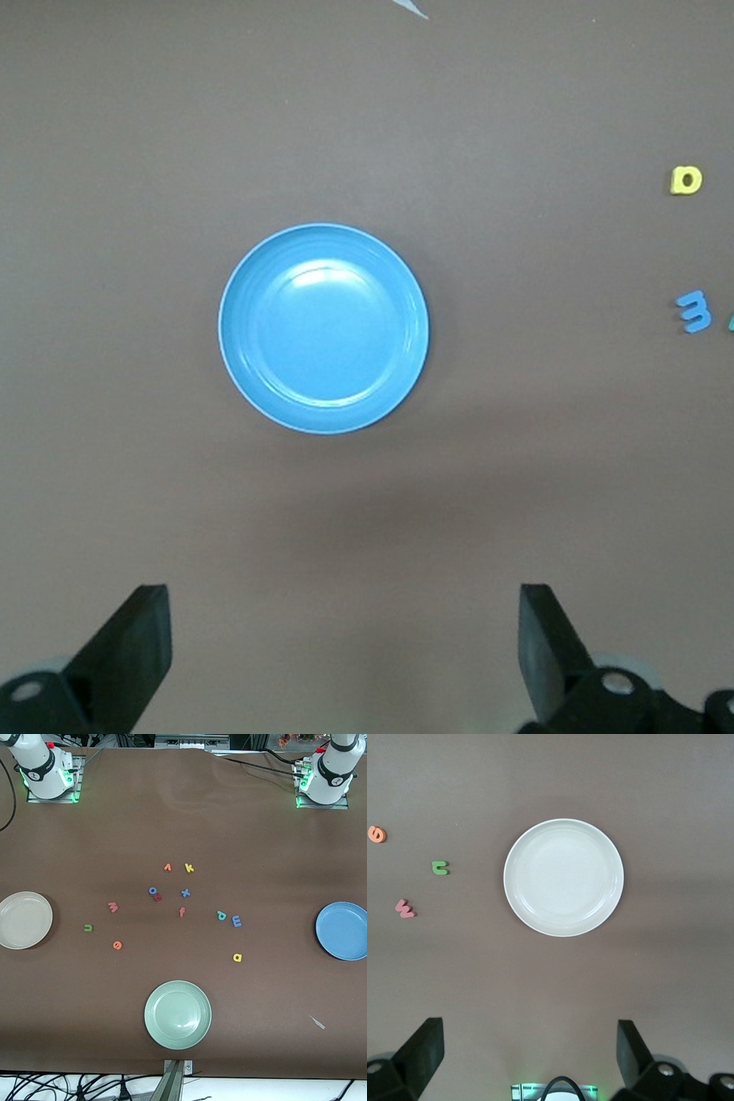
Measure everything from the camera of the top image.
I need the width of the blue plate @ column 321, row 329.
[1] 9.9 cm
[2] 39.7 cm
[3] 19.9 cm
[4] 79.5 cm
3
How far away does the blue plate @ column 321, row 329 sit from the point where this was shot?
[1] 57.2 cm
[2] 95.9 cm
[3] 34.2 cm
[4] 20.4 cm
1
